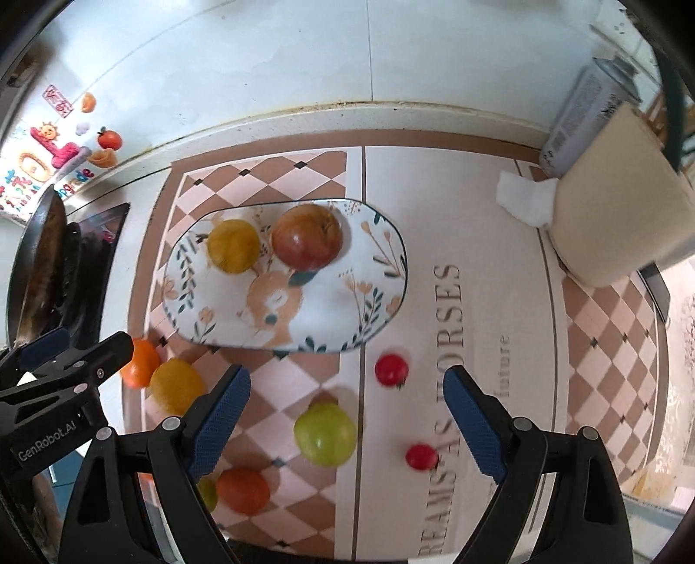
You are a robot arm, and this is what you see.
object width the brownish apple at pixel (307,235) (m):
0.06
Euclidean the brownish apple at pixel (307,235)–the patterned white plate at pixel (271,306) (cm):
9
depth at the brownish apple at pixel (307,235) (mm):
229
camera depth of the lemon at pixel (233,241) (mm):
237
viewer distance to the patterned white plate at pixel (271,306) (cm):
27
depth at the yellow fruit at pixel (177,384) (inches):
9
